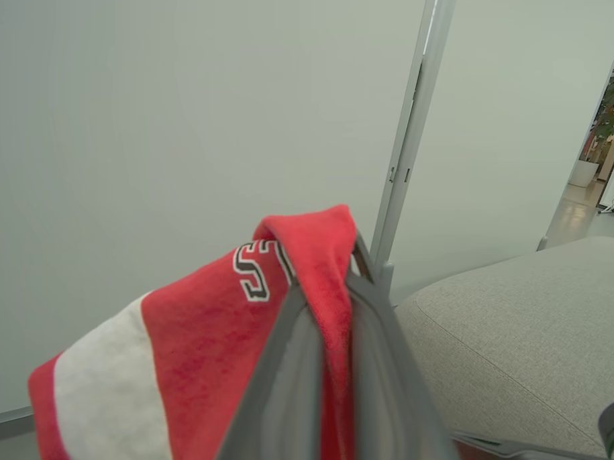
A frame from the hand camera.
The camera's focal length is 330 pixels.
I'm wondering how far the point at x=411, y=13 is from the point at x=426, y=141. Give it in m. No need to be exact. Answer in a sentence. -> It comes to 0.28 m.
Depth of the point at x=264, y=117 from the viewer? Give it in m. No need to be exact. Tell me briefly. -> Estimated at 0.55 m.
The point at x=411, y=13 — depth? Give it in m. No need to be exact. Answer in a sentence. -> The camera is 0.61 m from the point at x=411, y=13.
